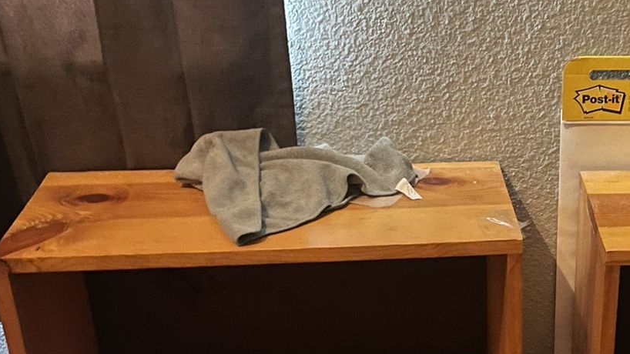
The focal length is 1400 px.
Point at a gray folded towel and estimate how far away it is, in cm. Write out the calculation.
Location: (285, 180)
Edges: (181, 180), (420, 174)
Apparent size = √((420 - 181)² + (180 - 174)²) = 239 px
True size ≈ 29.5 cm
Depth = focal length · true size / apparent size = 1400 · 29.5 / 239 = 172.8 cm
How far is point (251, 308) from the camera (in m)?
1.93
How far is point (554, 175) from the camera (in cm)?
188.9
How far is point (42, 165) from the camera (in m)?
1.78
